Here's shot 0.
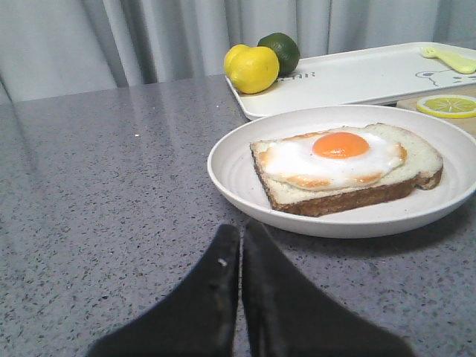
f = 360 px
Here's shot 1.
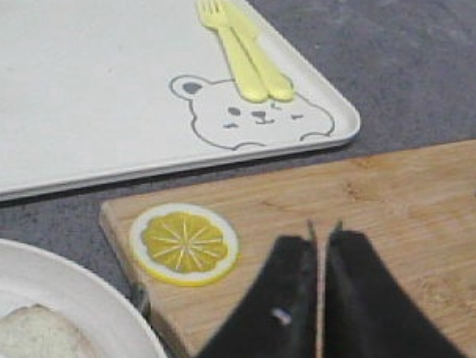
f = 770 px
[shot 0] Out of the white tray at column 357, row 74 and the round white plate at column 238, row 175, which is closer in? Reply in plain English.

The round white plate is the nearer one.

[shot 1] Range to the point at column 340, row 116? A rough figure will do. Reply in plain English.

Depth: 58 cm.

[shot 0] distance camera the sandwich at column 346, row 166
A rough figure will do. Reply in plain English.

Around 26 cm.

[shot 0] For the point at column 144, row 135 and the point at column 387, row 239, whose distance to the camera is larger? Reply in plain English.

My answer is the point at column 144, row 135.

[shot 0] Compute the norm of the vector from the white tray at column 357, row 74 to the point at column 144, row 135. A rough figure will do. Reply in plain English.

It comes to 33 cm.

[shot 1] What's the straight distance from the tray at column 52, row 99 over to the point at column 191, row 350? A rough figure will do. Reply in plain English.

About 22 cm, straight-line.

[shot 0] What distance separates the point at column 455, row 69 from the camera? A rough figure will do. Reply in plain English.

I'd say 50 cm.

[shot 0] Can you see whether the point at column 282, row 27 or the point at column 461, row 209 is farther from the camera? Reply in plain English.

It would be the point at column 282, row 27.

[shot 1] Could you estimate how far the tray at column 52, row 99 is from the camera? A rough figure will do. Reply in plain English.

Maybe 52 cm.

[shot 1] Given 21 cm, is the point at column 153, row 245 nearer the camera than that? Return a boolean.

False

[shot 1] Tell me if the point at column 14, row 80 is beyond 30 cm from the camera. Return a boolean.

True

